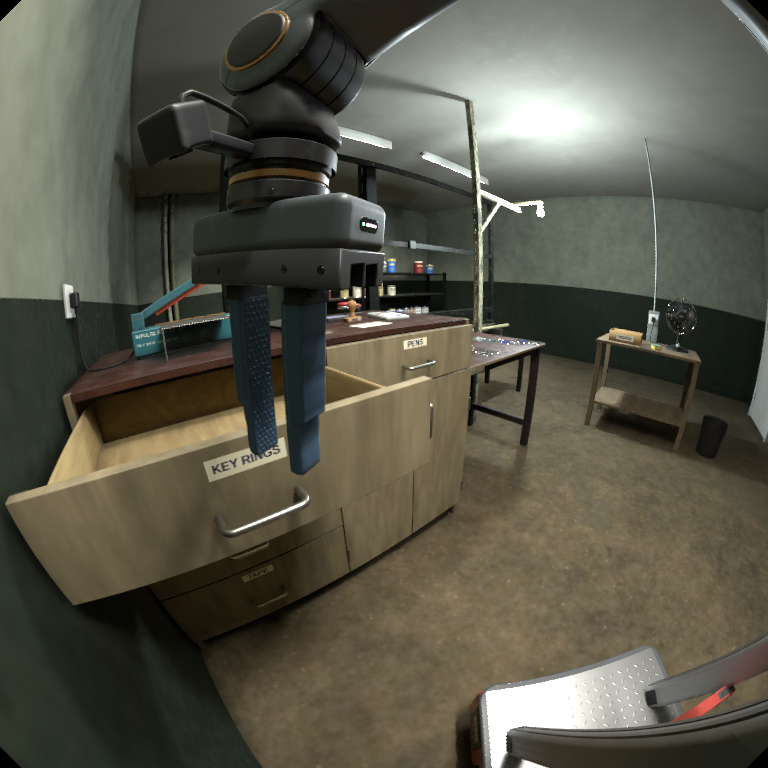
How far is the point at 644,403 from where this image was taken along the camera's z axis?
1.98m

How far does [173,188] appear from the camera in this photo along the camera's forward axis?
2743 mm

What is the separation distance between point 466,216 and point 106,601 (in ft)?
20.28

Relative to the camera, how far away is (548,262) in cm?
419.9

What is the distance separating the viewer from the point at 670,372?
3.09 meters

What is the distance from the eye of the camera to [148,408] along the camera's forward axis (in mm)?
609

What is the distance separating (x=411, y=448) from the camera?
1.687 feet

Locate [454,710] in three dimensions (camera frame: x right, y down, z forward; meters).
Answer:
(0.196, 0.909, 0.534)

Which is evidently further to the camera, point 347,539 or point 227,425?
point 347,539

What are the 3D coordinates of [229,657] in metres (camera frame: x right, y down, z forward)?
(-0.499, 0.883, 0.670)

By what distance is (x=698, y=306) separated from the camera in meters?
2.58

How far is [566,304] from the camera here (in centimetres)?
415.4

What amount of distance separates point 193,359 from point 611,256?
4876 millimetres

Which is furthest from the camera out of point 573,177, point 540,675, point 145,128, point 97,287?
point 573,177

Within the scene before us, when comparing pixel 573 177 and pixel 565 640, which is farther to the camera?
pixel 573 177

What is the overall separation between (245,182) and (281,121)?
1.51 inches

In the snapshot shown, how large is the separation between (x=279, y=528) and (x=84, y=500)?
0.820 feet

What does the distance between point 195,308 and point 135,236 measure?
4.250 feet

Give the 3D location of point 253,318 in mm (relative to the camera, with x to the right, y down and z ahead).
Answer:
(-87, -44, 197)

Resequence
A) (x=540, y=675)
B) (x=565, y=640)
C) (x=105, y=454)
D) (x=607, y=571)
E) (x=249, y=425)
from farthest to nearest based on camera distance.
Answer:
(x=607, y=571) > (x=565, y=640) > (x=540, y=675) > (x=105, y=454) > (x=249, y=425)

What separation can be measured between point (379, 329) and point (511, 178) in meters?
3.83

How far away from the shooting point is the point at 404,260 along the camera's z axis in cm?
567.5

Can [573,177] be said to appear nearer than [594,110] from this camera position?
No
